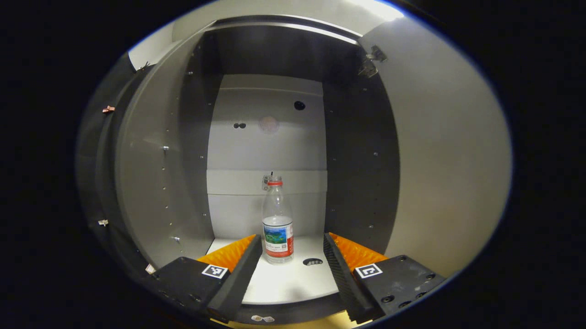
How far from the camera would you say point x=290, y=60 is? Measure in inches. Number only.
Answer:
12.4
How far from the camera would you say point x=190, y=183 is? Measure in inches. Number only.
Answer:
9.7
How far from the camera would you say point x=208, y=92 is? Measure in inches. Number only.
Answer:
11.4
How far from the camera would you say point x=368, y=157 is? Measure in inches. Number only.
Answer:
10.3
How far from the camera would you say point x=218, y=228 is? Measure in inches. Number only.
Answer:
14.1
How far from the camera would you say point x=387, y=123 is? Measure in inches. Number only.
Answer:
8.0
